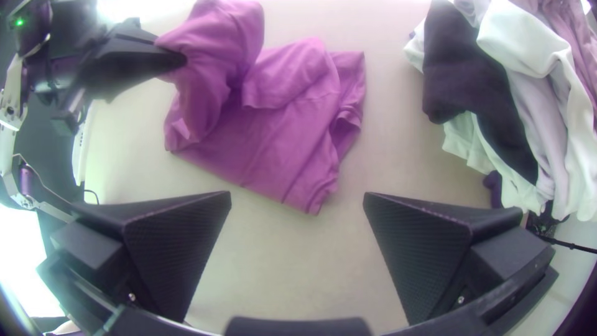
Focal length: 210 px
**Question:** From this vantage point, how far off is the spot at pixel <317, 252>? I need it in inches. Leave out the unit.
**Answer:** 10.0

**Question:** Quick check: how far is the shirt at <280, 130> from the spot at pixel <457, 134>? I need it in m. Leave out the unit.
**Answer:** 0.224

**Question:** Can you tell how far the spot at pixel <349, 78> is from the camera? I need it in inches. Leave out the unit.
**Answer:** 10.7

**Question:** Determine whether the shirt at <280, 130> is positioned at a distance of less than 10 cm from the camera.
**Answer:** No

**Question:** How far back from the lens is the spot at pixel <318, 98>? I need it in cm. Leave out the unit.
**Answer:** 26.5

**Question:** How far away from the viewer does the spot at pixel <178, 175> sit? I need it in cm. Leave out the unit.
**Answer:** 33.9

